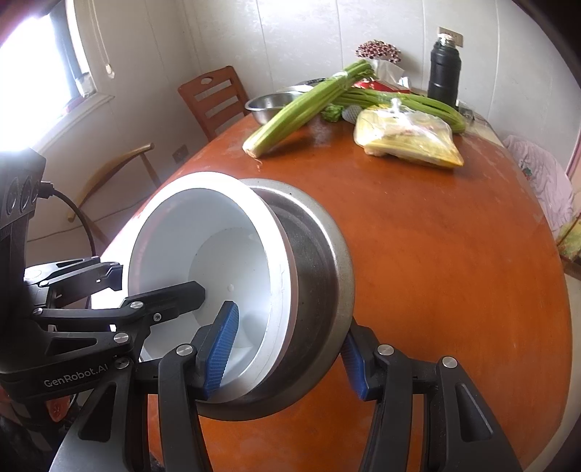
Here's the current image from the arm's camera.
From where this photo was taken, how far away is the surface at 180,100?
97.9 cm
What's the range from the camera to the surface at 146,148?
74.1 cm
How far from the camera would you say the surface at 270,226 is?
8.2 cm
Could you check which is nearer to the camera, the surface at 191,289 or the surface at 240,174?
The surface at 191,289
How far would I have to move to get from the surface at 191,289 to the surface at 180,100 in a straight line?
134.3 cm
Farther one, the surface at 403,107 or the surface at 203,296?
The surface at 403,107
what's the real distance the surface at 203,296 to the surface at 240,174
30.1 cm
